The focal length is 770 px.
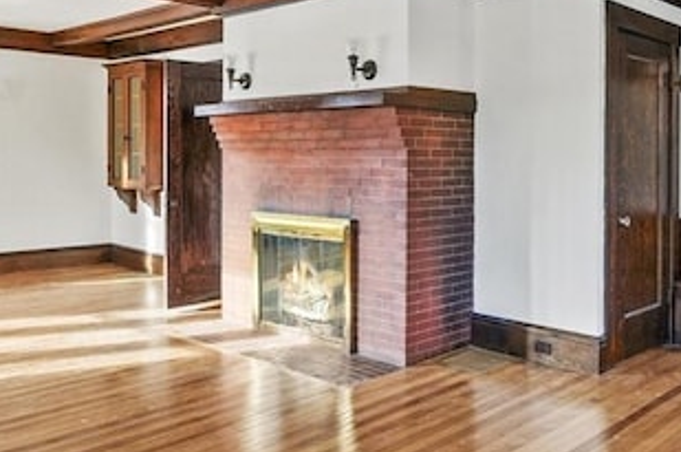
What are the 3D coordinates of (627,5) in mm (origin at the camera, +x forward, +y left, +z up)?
(4722, -1846, 1424)

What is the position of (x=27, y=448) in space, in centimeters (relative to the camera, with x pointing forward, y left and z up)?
(383, 141, -101)

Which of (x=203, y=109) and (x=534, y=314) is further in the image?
(x=203, y=109)

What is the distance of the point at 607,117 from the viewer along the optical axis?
4.58 metres

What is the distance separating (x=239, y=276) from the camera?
6391 mm

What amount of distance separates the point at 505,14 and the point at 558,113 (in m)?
0.80

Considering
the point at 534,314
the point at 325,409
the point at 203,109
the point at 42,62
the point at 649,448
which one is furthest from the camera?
the point at 42,62

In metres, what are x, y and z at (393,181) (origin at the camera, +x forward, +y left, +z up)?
(5.01, -0.36, 0.29)

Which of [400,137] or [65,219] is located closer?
[400,137]

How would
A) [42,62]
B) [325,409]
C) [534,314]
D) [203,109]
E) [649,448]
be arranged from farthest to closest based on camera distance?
[42,62], [203,109], [534,314], [325,409], [649,448]

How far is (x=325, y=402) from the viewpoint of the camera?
4.34 metres

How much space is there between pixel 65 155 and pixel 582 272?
269 inches

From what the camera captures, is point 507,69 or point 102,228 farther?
point 102,228

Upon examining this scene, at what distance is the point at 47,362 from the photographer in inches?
210

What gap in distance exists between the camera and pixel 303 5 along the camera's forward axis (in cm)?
560

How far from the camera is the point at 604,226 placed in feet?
15.1

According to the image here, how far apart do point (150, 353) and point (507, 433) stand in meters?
2.76

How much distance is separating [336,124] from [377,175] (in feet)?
1.60

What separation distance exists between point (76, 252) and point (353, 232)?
538 centimetres

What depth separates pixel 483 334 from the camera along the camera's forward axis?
529 centimetres

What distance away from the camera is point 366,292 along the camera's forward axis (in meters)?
5.26

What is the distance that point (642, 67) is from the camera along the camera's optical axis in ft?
16.3

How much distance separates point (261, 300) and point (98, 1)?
309cm
